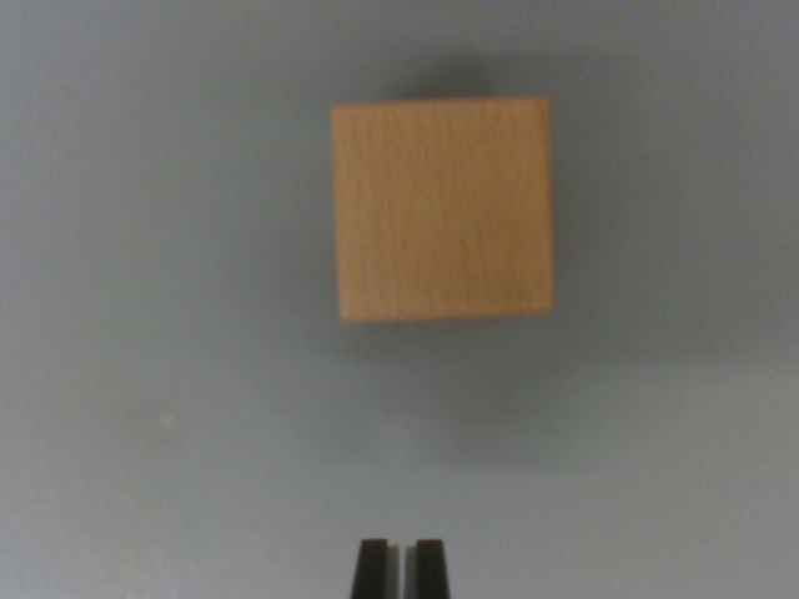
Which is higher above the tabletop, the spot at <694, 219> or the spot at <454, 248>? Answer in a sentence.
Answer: It's the spot at <454, 248>.
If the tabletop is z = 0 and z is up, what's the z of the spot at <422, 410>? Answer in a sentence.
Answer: Its height is 0.0 centimetres.
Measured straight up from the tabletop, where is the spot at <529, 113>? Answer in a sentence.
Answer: Its height is 4.4 centimetres.
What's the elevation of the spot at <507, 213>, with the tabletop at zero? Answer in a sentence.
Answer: It's 4.4 centimetres up.
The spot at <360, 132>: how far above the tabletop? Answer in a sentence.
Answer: It's 4.4 centimetres up.
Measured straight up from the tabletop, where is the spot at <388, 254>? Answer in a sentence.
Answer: Its height is 4.4 centimetres.
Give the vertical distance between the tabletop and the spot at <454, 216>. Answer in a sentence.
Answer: Its height is 4.4 centimetres.
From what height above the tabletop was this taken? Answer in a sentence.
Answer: It's 19.9 centimetres up.
